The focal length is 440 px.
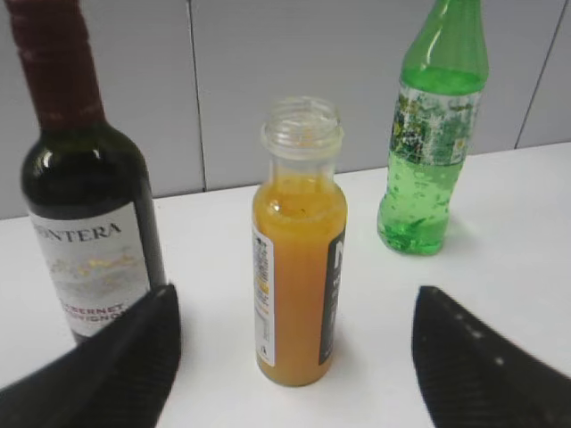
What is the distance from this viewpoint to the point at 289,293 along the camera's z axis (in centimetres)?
23.6

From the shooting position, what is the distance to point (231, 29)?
0.404m

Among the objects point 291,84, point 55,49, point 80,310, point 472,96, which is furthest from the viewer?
point 291,84

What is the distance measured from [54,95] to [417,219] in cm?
28.1

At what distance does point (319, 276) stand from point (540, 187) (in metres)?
0.358

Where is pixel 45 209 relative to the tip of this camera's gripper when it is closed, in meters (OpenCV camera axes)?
(-0.115, -0.029, 0.084)

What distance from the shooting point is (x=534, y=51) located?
19.74 inches

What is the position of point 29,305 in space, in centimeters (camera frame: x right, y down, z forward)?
(-19.1, 7.7, 32.7)

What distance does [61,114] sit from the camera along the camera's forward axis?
0.197 metres

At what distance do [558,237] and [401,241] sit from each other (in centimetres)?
15.0

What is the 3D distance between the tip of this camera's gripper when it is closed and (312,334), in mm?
140

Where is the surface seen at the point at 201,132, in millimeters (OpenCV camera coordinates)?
(-90, -71, 452)

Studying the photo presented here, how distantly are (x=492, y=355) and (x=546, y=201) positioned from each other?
1.433 feet

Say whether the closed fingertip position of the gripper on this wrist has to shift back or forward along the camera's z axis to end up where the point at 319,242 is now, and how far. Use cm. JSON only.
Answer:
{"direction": "forward", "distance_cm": 10.0}

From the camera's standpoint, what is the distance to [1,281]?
1.143ft

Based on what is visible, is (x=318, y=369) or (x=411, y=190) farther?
(x=411, y=190)

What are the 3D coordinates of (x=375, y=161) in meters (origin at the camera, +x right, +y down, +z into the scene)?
(0.104, -0.048, 0.524)

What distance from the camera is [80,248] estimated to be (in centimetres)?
21.5

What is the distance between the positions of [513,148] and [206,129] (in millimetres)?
390

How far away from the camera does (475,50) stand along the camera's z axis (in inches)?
12.18

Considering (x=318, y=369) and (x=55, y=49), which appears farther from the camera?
(x=318, y=369)

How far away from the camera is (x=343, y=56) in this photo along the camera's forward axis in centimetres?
44.9

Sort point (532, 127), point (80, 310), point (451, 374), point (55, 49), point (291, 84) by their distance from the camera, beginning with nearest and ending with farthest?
point (451, 374) < point (55, 49) < point (80, 310) < point (291, 84) < point (532, 127)

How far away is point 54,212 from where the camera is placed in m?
0.205

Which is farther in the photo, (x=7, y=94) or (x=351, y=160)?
(x=351, y=160)

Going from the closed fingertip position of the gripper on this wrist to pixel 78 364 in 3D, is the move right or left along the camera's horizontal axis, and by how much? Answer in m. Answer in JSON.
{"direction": "left", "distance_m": 0.040}

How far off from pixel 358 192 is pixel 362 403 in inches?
9.73
